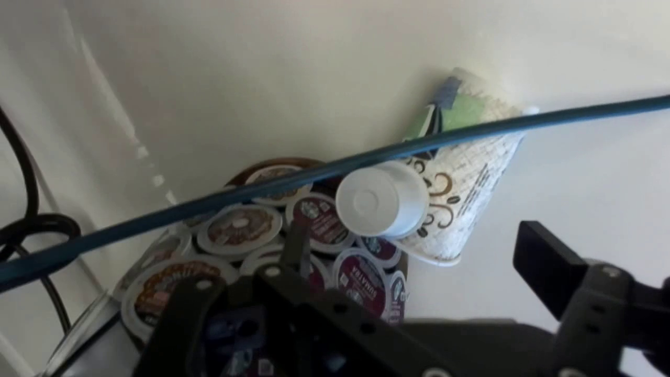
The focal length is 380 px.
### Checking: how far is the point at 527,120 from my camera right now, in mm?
218 millimetres

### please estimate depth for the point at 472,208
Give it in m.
0.243 metres

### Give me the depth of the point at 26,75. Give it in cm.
36.0 centimetres

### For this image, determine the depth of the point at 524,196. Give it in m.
0.302 metres

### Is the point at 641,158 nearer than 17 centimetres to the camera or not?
no

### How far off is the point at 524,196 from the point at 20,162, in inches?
19.1 inches

